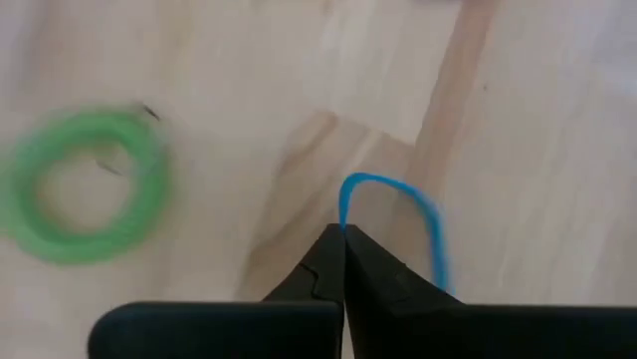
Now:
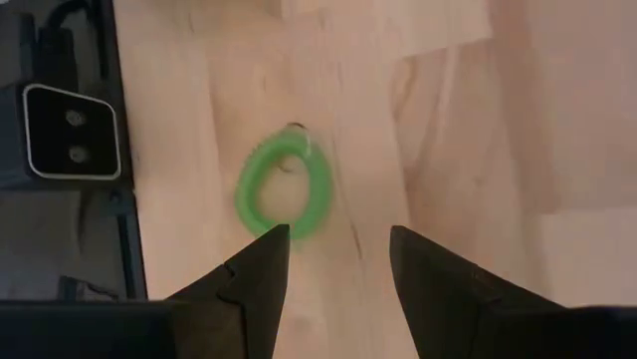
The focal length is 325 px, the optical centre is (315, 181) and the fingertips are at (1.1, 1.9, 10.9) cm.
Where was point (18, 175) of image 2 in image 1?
out of view
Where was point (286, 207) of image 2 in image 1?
[82, 212]
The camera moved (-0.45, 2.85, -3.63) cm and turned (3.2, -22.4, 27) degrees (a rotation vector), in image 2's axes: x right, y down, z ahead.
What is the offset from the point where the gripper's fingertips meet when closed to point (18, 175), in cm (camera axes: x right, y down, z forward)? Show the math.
Same point in image 1: out of view, so can't triangulate
Depth by eye ≈ 13.9 cm
Right of the camera ≈ -12.9 cm
Down from the camera ≈ -0.3 cm
Offset = (right, down, depth) - fingertips = (-12.9, -0.3, 13.9) - (1.1, 1.9, 10.9) = (-14.0, -2.2, 3.0) cm
Between the fingers? no
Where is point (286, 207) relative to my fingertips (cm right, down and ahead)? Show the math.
Same point in image 1: (82, 212)
Lens distortion: small
With the camera's turn undone = (82, 212) rotated by (-3.2, 22.4, -27) degrees = (269, 285)
Parallax in y = 285 - 207 = 78 px
Pixels from centre = 285 - 181 = 104 px
Depth = (focal length * move down - pixels from centre * move ahead) / parallax = (325 * 2.85 - 104 * (-3.63)) / 78 = (926.25 - (-377.52)) / 78 = 1303.77 / 78 = 16.7 cm
Right of the camera = (x - centre x) * depth / focal length = (286 - 315) * 16.7 / 325 = -1.5 cm
Down from the camera = (y - centre y) * depth / focal length = (207 - 181) * 16.7 / 325 = 1.3 cm
Offset = (right, down, depth) - fingertips = (-1.5, 1.3, 16.7) - (1.1, 1.9, 10.9) = (-2.6, -0.6, 5.8) cm
Between the fingers? no
